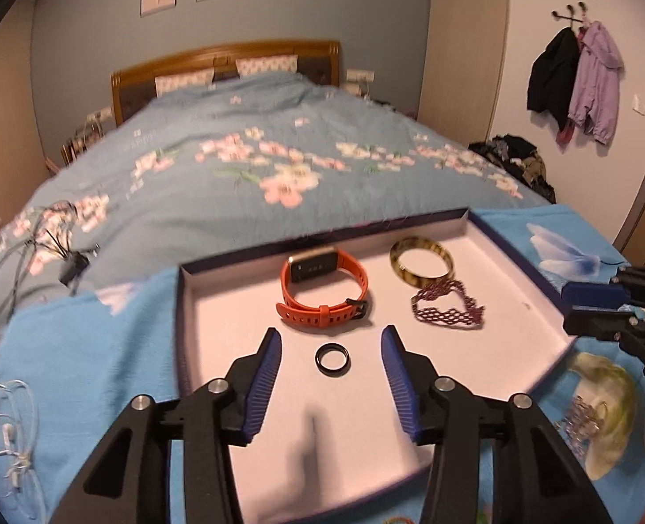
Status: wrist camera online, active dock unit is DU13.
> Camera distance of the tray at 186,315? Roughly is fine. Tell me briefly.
Measured from the camera, the tray at 186,315 is 18 cm away.
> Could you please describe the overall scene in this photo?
The photo shows a bedroom, with a shallow, dark-edged tray holding a few wearable accessories in front of a gripper's jaws. Behind it is a bed with a wooden headboard, and some clothes hang from hooks on the wall to the right.
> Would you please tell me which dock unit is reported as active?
The active dock unit is DU13.
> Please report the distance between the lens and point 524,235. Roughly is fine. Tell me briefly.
The depth of point 524,235 is 28 cm.
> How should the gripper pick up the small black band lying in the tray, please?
Gently, by its outer edges.
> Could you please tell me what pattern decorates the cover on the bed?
The bed cover has a pattern of pink and white flowers.
